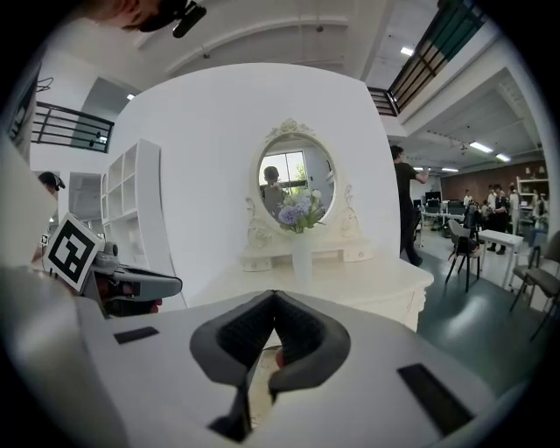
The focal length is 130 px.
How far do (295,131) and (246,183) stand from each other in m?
0.428

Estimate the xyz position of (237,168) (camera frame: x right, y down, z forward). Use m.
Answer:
(-0.247, -0.350, 0.764)

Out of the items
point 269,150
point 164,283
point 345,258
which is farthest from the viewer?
point 269,150

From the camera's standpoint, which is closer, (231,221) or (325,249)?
(325,249)

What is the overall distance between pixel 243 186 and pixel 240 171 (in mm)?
98

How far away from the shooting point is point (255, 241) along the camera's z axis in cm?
77.7

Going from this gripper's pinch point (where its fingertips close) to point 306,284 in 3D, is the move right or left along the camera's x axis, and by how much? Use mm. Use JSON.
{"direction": "right", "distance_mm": 121}

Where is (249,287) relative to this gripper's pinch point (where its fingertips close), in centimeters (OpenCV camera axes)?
(-11.5, 22.2, 43.6)

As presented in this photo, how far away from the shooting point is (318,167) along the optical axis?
0.716 metres

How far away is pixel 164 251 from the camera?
933 millimetres

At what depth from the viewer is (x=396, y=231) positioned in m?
0.693

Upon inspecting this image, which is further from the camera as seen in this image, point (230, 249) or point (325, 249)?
point (230, 249)

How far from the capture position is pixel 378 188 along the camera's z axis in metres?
0.679

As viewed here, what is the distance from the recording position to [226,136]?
75.5cm

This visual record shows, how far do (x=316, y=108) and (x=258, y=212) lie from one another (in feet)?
2.519

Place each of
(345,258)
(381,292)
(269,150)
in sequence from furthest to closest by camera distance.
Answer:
(269,150) > (345,258) > (381,292)

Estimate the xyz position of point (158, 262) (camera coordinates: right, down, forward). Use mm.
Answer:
(-996, 319, 866)

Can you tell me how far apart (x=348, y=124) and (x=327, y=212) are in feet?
1.930

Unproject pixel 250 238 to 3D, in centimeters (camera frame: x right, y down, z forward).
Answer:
(-16.1, 8.1, 78.2)

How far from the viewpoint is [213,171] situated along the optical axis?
0.796 m

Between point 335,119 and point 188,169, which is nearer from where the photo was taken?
point 335,119

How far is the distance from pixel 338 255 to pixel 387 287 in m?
0.303

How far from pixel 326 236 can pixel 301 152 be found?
51.2cm

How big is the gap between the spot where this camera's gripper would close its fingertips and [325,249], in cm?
60.6

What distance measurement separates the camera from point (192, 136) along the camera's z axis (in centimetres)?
80.8

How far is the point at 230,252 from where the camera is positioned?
0.830m

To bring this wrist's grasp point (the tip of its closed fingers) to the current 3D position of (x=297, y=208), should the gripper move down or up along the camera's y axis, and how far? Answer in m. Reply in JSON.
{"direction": "up", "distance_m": 0.102}
